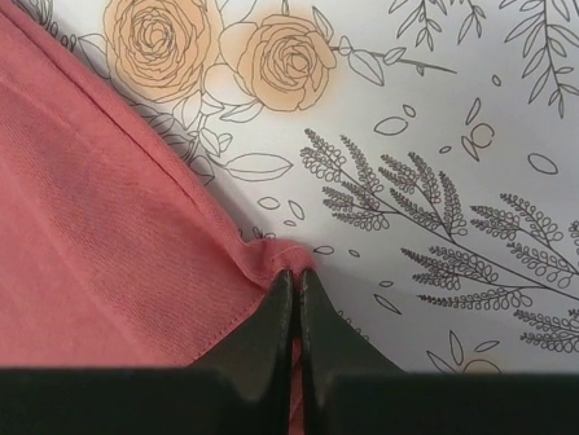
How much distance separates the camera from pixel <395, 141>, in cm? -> 13.7
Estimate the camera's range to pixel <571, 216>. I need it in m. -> 0.127
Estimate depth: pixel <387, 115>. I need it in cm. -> 13.6
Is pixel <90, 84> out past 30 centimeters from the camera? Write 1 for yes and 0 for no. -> 0
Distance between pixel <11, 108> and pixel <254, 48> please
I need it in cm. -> 8.0
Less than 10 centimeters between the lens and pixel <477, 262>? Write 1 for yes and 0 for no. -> 0
